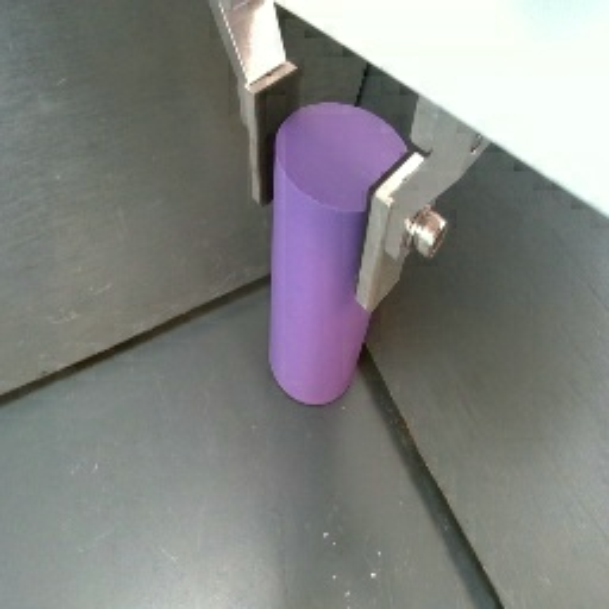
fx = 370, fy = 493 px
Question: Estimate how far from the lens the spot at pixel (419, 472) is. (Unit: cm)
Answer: 18.6 cm.

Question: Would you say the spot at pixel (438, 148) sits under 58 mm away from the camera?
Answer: No.

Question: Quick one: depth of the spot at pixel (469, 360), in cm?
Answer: 17.2 cm.

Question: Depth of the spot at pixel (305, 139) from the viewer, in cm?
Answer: 13.9 cm.

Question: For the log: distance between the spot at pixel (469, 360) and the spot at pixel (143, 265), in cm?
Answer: 16.9 cm.

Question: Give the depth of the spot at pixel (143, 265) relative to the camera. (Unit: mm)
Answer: 200 mm.

